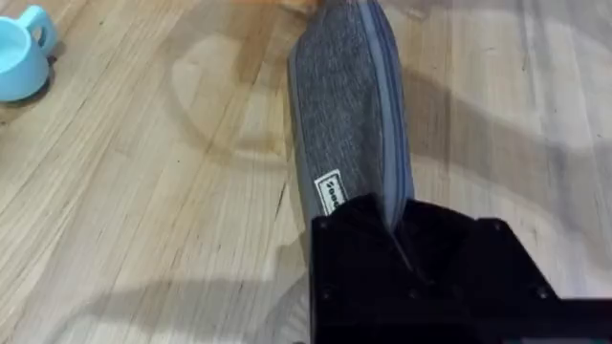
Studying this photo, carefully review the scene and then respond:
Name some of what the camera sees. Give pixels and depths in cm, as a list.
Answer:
- blue cup (19, 57): 24.2 cm

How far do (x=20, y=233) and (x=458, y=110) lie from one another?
1.196ft

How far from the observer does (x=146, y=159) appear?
266 millimetres

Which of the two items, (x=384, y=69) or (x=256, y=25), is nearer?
(x=384, y=69)

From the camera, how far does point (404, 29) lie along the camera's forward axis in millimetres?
367

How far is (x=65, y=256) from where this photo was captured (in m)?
0.230

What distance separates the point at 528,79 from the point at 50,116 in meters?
0.443

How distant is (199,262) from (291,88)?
0.162 m

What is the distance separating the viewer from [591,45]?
40.1cm

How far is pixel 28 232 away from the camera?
232mm

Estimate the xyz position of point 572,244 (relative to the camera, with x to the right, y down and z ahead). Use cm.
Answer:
(22.3, 5.7, 28.9)

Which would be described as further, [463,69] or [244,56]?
[463,69]

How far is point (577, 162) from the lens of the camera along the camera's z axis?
0.326 meters

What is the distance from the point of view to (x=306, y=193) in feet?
0.854

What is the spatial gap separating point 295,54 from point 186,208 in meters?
0.147

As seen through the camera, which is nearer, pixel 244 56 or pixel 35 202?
pixel 35 202

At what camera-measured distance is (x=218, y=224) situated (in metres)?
0.253

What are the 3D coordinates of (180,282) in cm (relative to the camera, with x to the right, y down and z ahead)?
(-8.2, 7.2, 23.3)
